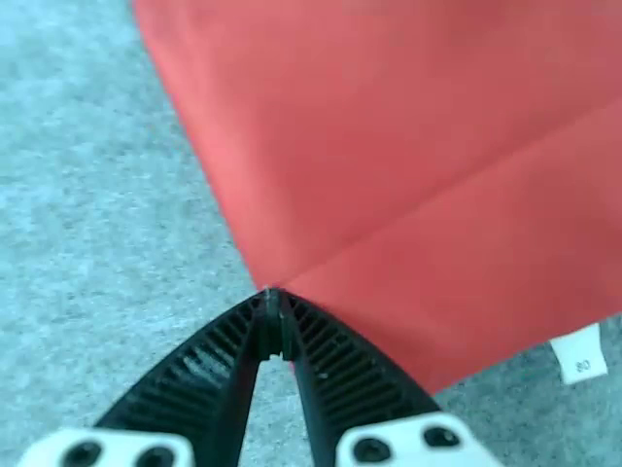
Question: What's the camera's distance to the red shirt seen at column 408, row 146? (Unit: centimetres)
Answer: The camera is 13.7 cm from the red shirt seen at column 408, row 146.

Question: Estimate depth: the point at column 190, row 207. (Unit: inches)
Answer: 5.8 in from the camera.

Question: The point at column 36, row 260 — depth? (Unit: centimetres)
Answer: Approximately 14.9 cm.

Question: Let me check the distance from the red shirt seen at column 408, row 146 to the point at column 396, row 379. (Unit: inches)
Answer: Around 2.9 in.

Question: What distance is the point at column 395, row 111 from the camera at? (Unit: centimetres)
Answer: That's 13.6 cm.

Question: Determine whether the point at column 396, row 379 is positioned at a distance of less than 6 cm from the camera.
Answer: no

